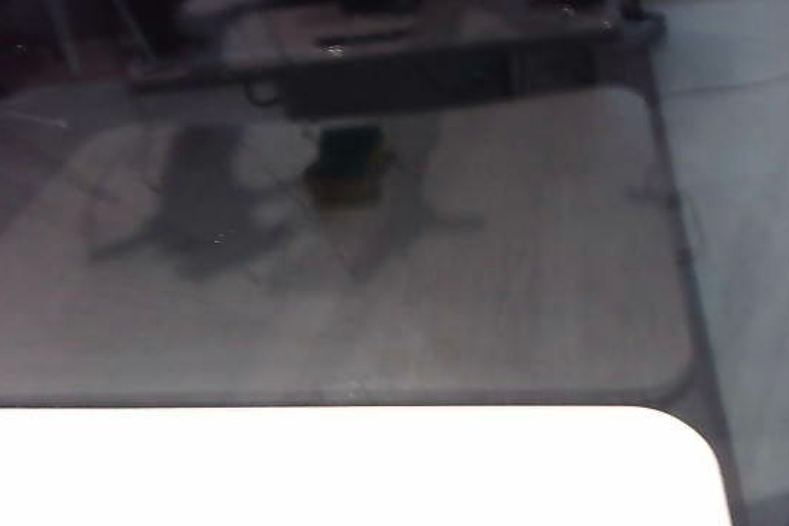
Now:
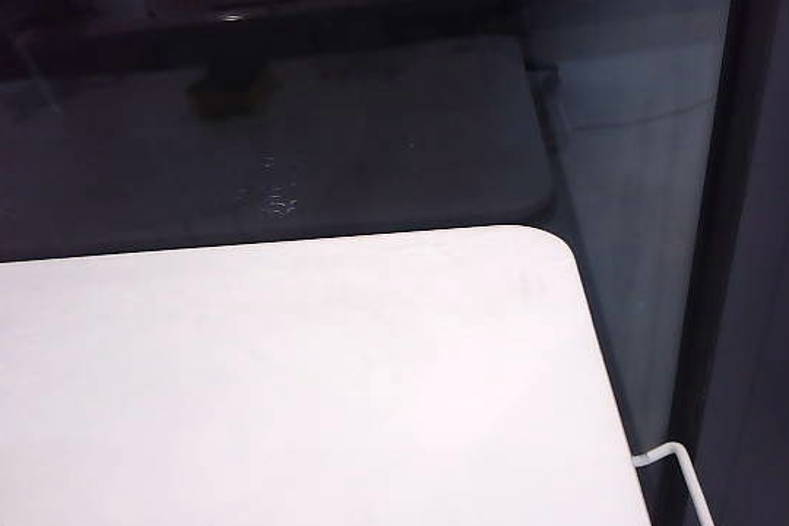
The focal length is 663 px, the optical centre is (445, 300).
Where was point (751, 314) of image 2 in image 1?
out of view
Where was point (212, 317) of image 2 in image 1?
[350, 521]
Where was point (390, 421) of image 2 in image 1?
out of view
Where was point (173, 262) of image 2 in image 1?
[306, 430]
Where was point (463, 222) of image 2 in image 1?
[596, 397]
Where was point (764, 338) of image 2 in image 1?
out of view
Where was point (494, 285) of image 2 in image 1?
[635, 512]
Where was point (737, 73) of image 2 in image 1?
out of view
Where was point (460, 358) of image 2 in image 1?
out of view
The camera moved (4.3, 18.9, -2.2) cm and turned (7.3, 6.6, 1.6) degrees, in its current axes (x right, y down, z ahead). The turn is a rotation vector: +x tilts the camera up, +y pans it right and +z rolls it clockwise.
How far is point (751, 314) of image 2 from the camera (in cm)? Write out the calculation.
In image 1: out of view, so can't triangulate
Estimated depth ≈ 49.1 cm
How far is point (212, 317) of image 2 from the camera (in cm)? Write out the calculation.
In image 1: (350, 521)
Lens distortion: small
Corrected for the turn = (350, 521) rotated by (-7.3, -6.6, -1.6) degrees = (271, 630)
Parallax in y = 630 − 317 = 313 px
Pixels from centre = 630 − 300 = 330 px
Depth = (focal length × move down − pixels from centre × move ahead) ÷ parallax = (663 × 18.9 − 330 × (-2.2)) ÷ 313 = (12530.7 − (-726)) ÷ 313 = 13256.7 ÷ 313 = 42.4 cm
